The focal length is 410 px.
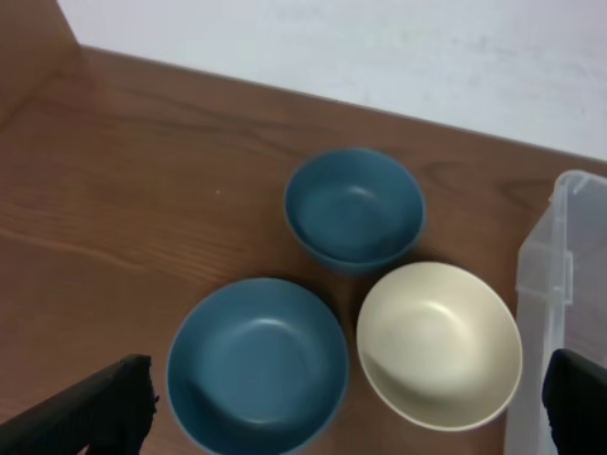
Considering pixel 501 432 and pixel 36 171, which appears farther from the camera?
pixel 36 171

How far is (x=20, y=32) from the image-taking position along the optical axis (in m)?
0.61

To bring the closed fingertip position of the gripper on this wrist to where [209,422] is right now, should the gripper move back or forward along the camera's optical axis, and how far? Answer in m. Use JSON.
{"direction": "forward", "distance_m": 0.303}

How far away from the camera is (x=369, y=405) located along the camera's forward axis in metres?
0.43

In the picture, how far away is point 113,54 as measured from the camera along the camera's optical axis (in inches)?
27.90

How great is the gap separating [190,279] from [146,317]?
63 mm

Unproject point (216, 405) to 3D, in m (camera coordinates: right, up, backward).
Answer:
(-0.087, -0.180, -0.422)

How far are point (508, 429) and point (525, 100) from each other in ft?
1.41

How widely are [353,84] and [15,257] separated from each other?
0.50 meters

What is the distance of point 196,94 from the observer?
26.15 inches

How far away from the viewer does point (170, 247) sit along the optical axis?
52.4 centimetres

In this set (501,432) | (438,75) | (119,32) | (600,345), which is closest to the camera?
(501,432)

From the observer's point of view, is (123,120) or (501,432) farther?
(123,120)

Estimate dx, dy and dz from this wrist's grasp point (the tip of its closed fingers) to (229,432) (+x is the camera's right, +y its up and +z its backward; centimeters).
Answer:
(-7.8, -16.4, -30.7)

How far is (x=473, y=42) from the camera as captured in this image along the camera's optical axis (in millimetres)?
506

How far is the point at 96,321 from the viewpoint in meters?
0.48

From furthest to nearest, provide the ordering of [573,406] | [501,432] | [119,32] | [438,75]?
1. [119,32]
2. [438,75]
3. [501,432]
4. [573,406]

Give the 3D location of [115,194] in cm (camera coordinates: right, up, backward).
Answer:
(-24.6, 4.4, -56.4)

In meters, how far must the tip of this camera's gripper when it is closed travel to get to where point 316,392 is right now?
0.36

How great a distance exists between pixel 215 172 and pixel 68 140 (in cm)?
21.8

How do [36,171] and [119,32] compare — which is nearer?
[36,171]

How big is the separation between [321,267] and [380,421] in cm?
18.6

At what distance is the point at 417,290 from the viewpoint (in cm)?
46.5

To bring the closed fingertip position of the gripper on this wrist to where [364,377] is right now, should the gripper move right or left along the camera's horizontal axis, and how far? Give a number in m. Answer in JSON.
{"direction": "right", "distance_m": 0.060}

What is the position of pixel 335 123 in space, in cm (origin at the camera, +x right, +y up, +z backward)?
(5.1, 16.1, -63.5)

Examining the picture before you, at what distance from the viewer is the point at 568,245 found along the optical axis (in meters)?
0.50

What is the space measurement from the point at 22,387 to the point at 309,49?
21.10 inches
